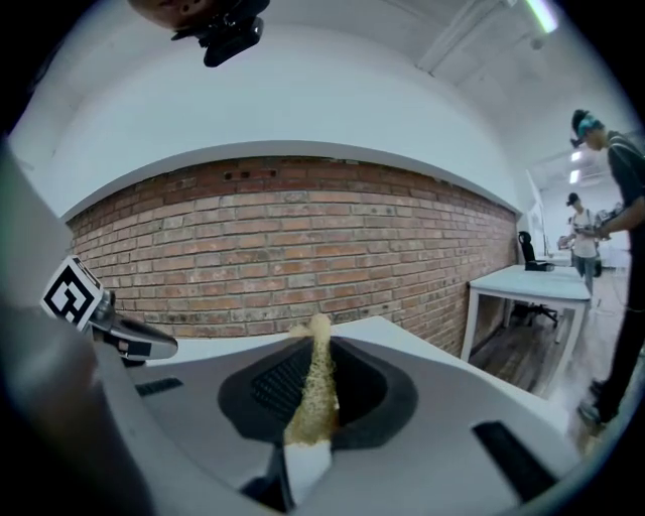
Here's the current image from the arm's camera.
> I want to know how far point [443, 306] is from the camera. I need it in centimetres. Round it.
80 centimetres, roughly.
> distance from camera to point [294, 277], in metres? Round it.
Roughly 0.60 metres.
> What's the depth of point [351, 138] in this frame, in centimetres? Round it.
51 centimetres or so.
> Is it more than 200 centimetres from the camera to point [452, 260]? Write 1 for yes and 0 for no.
0
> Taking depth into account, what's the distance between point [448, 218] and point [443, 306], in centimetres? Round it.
Approximately 57 centimetres.
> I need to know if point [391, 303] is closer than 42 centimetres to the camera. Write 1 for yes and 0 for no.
0
